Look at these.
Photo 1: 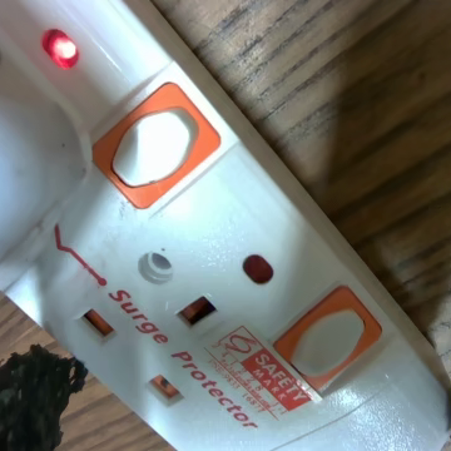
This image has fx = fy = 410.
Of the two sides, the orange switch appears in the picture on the right.
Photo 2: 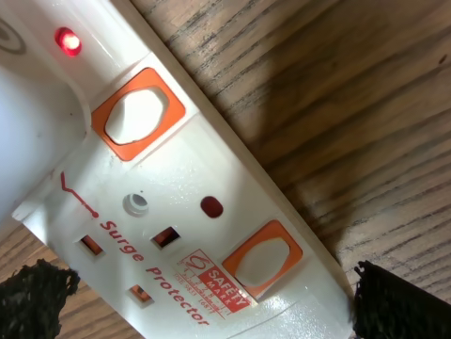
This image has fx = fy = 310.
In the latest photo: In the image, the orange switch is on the left.
